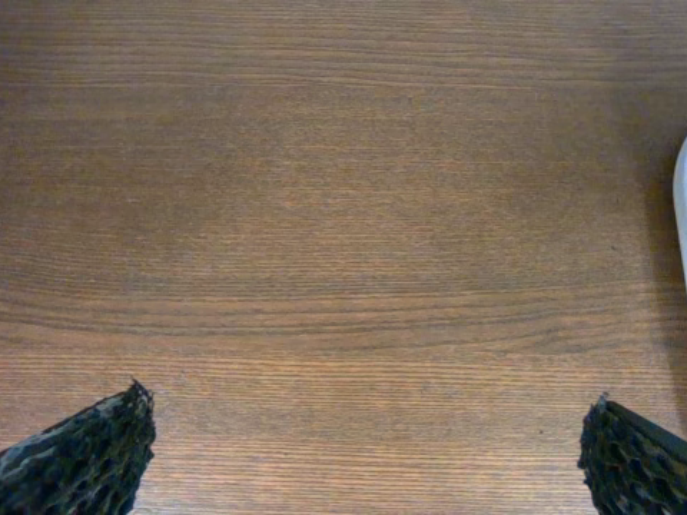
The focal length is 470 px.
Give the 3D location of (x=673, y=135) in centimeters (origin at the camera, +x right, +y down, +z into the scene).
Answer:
(21.1, -7.8, 28.1)

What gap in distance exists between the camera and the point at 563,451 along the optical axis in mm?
242

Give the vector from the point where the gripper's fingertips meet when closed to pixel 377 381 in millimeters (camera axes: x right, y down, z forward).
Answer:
(13, 35, 164)

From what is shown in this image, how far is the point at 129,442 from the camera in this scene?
8.9 cm

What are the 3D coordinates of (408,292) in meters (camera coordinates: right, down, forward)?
(0.038, 0.020, 0.270)

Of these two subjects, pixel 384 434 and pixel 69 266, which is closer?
pixel 384 434

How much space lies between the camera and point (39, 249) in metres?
0.294

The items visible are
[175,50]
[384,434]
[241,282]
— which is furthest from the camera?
[175,50]

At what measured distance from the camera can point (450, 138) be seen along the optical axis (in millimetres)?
292

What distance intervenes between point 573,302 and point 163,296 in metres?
0.240

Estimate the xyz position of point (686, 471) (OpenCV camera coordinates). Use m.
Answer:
(0.052, 0.032, 0.066)

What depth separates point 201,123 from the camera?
30.7 centimetres

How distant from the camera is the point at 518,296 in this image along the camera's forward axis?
0.866 feet

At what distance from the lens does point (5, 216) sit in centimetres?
30.1

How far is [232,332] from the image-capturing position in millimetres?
272

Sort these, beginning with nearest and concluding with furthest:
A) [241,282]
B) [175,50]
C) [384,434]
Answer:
[384,434] → [241,282] → [175,50]

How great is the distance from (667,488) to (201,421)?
23.8 centimetres

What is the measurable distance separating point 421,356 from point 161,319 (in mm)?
152

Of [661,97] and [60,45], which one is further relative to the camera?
[60,45]

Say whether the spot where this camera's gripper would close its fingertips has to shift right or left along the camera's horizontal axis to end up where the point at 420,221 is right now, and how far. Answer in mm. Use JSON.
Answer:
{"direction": "right", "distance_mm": 41}

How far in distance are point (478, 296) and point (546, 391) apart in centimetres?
6.4

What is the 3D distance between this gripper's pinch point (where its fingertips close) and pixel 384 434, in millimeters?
170

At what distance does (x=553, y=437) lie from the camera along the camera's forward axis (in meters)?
0.244

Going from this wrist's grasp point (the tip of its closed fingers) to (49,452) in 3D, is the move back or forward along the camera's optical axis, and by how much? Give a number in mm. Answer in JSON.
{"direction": "back", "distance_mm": 24}

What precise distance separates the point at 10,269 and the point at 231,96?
171 mm

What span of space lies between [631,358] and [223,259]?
243 millimetres

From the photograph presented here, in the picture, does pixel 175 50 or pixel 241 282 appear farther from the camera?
pixel 175 50
